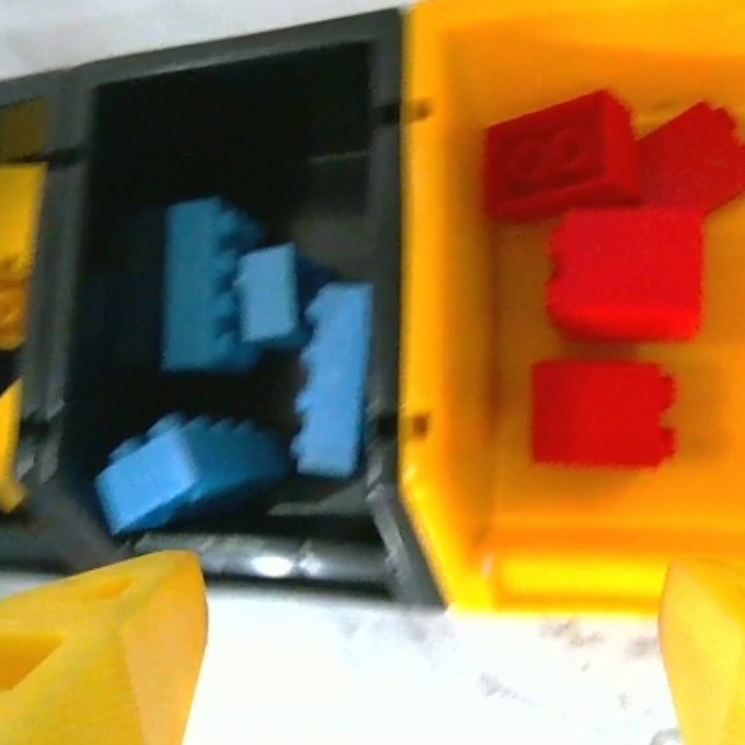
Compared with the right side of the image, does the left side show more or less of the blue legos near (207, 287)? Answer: more
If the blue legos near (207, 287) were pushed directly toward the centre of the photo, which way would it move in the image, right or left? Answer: right
